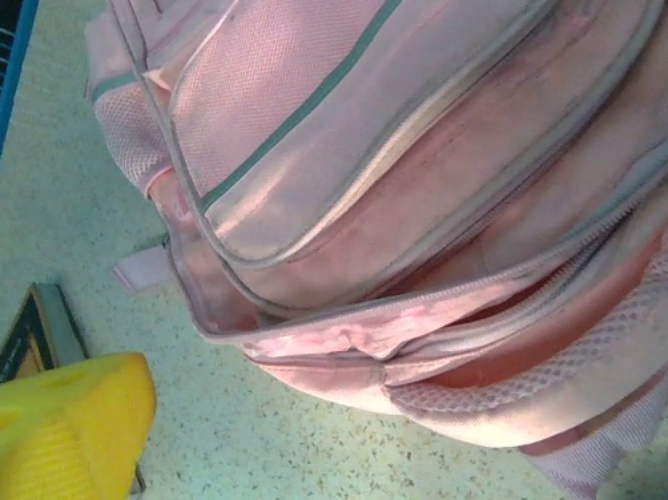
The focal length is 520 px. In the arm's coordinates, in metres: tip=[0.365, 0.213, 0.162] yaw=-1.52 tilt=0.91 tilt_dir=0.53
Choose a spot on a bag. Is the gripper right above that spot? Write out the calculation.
Bag: pixel (437, 113)
Where the gripper would land: (556, 367)
Offset right in the picture ≈ -0.025 m
Offset up in the picture ≈ 0.084 m
Picture right, in the arm's axes = (cos(yaw), sin(yaw)) = (cos(-1.52), sin(-1.52)) = (0.051, -0.999)
Picture up, in the arm's axes = (-sin(yaw), cos(yaw)) = (0.999, 0.051)
Move = offset right * picture right + offset up * picture up = -0.025 * (0.051, -0.999) + 0.084 * (0.999, 0.051) = (0.083, 0.029) m
Target = tip + move = (0.365, 0.213) + (0.083, 0.029) = (0.448, 0.242) m
Length of the move = sqrt(0.083^2 + 0.029^2) = 0.088 m
Lined up (within 0.02 m)? 0.088 >= 0.02, so no
